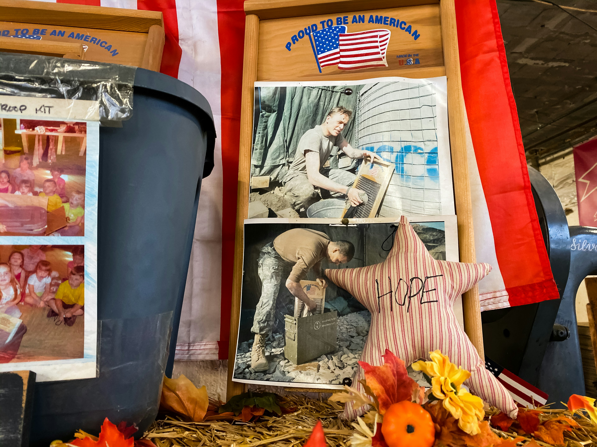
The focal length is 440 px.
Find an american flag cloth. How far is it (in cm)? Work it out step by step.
Location: (517, 386)
Opposite edges: (485, 362), (544, 405)
Size in the image = sqrt((544 - 485)**2 + (405 - 362)**2) = 73 px
True size ~ 10.9 cm
Depth = focal length * true size / size in the image = 440 * 10.9 / 73 = 65.7 cm
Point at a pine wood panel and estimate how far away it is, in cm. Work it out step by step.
Location: (241, 187)
Opposite edges: (226, 398), (253, 17)
Size in the image = sqrt((253 - 226)**2 + (398 - 17)**2) = 382 px
True size ~ 58.4 cm
Depth = focal length * true size / size in the image = 440 * 58.4 / 382 = 67.3 cm
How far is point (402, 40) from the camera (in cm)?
67.3
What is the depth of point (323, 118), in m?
0.660
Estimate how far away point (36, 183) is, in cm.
41.0
